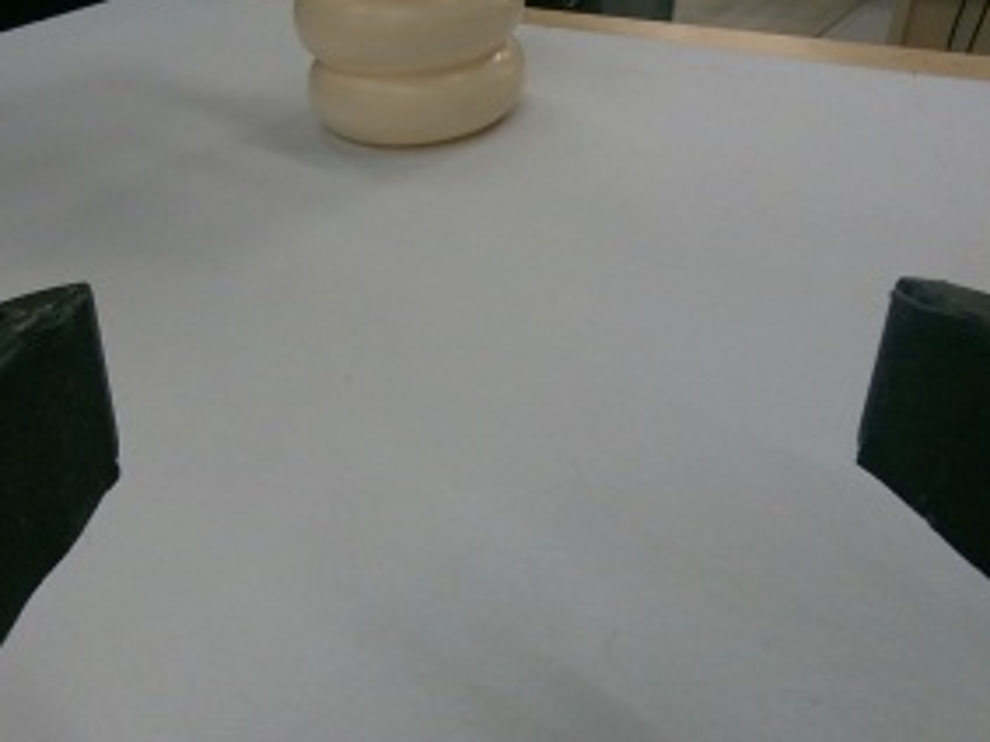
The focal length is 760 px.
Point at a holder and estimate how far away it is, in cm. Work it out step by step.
Location: (411, 15)
Opposite edges: (295, 24), (519, 24)
Size in pixels = 519 - 295 = 224 px
True size ≈ 9.6 cm
Distance from the camera = focal length * true size / size in pixels = 760 * 9.6 / 224 = 32.6 cm
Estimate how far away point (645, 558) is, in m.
0.159
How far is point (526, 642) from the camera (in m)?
0.146
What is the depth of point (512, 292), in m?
0.241
